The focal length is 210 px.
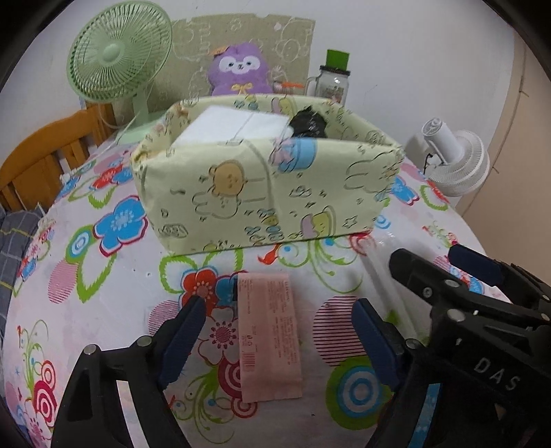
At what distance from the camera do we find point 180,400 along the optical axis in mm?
99

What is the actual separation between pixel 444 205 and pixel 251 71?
1.496 ft

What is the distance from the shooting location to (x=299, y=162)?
0.12 metres

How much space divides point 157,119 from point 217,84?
0.514ft

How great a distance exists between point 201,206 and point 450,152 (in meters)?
0.75

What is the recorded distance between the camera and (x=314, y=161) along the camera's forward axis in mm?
120

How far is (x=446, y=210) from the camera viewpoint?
0.26 m

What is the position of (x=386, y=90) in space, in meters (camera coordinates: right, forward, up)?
(0.346, 0.483, 0.480)

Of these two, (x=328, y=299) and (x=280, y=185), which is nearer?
(x=280, y=185)

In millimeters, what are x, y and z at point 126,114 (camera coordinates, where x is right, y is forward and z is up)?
(-431, 405, 361)

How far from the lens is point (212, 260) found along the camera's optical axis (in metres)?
0.17

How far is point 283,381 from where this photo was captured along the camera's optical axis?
11.2 cm

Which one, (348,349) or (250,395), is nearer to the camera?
(250,395)

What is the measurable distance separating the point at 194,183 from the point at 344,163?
0.306ft

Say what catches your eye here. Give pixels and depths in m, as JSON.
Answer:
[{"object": "yellow cartoon-print box", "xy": [265, 193], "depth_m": 0.131}, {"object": "pink packet", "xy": [269, 339], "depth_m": 0.125}, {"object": "white folded pack", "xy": [231, 128], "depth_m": 0.143}, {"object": "crumpled black bag", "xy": [308, 122], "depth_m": 0.190}]

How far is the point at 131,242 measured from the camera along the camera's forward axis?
0.18m

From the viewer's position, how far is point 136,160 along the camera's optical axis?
0.09 meters

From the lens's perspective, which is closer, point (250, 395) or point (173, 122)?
point (250, 395)
